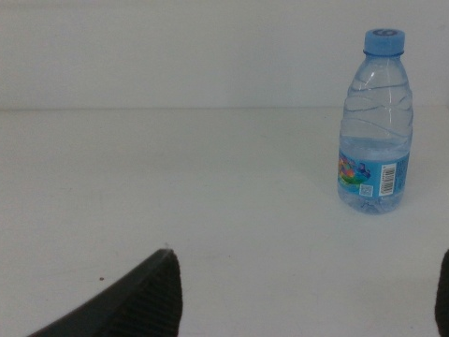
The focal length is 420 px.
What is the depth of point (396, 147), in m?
0.36
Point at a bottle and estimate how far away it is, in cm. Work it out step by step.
Position in the image: (375, 132)
Edge pixels: (372, 213), (380, 29)
Span in the image = √((380 - 372)² + (213 - 29)²) = 184 px
Real span ≈ 16.2 cm
Depth = focal length · real span / span in the image = 420 · 16.2 / 184 = 37.0 cm
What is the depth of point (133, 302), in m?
0.09
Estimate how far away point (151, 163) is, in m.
0.50
